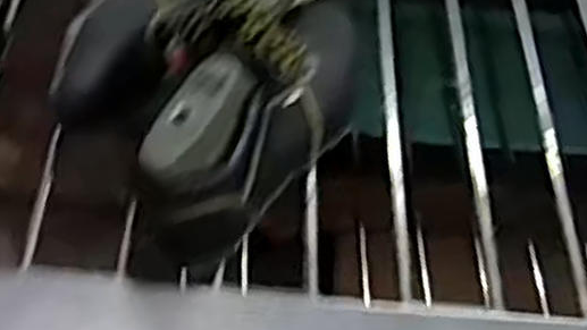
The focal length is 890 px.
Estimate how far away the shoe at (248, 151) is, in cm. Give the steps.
Edge pixels: (350, 14), (147, 227)
Actual size parallel to the image plane ≈ 23.0 cm
Apparent size = √((350 - 147)² + (227 - 14)²) = 294 px
Distance = focal length × actual size / apparent size = 890 × 23.0 / 294 = 69.6 cm
